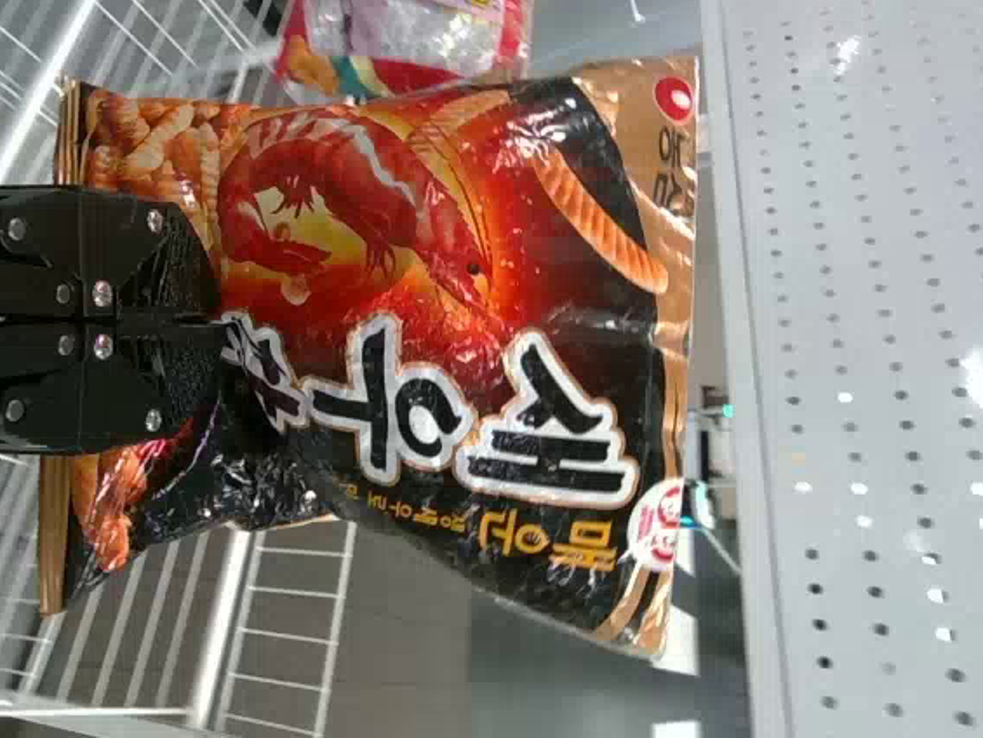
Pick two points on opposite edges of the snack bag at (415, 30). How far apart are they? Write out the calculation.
Actual span ≈ 20.8 cm
Endpoints: (288, 23), (528, 38)
Span in the image = √((528 - 288)² + (38 - 23)²) = 240 px
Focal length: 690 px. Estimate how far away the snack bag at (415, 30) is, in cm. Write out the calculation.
Depth = focal length · actual span / span in the image = 690 · 20.8 / 240 = 59.8 cm
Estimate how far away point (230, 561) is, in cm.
48.3
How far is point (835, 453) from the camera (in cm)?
34.9
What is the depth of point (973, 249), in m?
0.367
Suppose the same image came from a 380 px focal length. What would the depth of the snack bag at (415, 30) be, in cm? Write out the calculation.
Depth = focal length · actual span / span in the image = 380 · 20.8 / 240 = 32.9 cm
